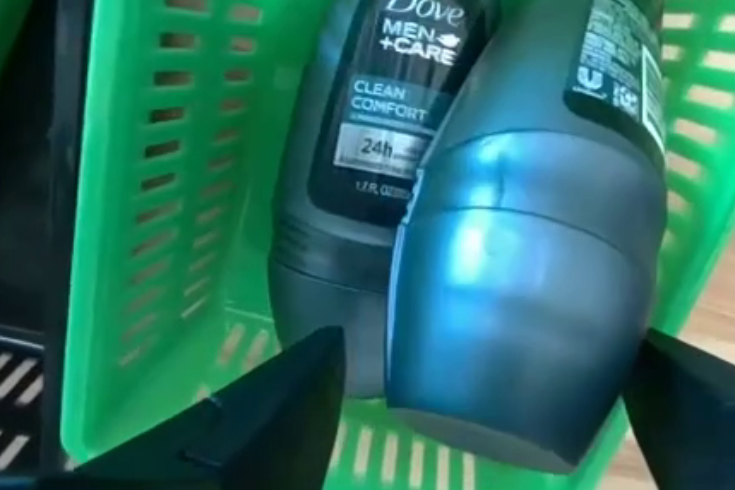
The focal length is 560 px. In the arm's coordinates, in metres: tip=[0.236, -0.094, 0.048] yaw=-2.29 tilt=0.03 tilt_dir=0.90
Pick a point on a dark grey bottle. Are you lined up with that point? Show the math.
Dark grey bottle: pixel (533, 223)
Where the gripper would land: (495, 359)
Offset right in the image ≈ 0.004 m
Offset up in the image ≈ 0.032 m
Image right, in the arm's axes = (cos(yaw), sin(yaw)) = (cos(-2.29), sin(-2.29)) = (-0.659, -0.752)
Image up, in the arm's axes = (-sin(yaw), cos(yaw)) = (0.752, -0.659)
Move = offset right × image right + offset up × image up = 0.004 × (-0.659, -0.752) + 0.032 × (0.752, -0.659) = (0.021, -0.024) m
Goal = tip + move = (0.236, -0.094) + (0.021, -0.024) = (0.257, -0.118) m
Distance to move = √(0.021² + (-0.024)²) = 0.032 m
Lined up (within 0.02 m)? 0.032 ≥ 0.02, so no
